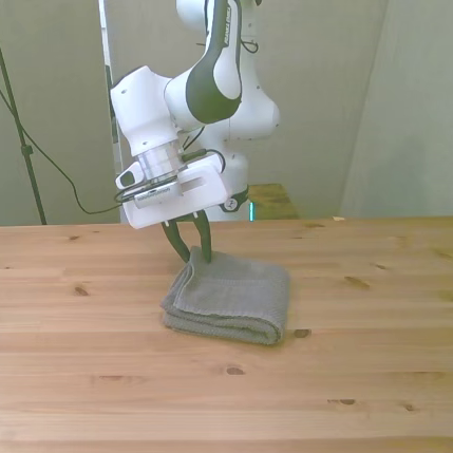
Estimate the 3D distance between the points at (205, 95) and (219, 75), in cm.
3.6
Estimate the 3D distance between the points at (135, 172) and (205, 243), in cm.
17.5
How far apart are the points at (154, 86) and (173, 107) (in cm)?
4.9
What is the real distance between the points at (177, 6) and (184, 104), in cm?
23.8
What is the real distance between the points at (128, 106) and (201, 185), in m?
0.174
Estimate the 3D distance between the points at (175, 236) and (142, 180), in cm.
12.2
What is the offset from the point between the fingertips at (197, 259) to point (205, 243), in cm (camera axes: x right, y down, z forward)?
1.1, -2.9, -3.1
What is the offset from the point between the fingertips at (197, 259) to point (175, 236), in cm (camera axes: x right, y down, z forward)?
-4.2, -4.3, -1.4
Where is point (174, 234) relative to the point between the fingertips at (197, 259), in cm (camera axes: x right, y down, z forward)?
-4.4, -4.5, -1.4
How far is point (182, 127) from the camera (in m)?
0.733
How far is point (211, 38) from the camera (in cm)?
67.8
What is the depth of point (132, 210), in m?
0.769
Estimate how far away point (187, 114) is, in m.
0.695
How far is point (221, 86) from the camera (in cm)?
64.6
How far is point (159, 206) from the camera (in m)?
0.745
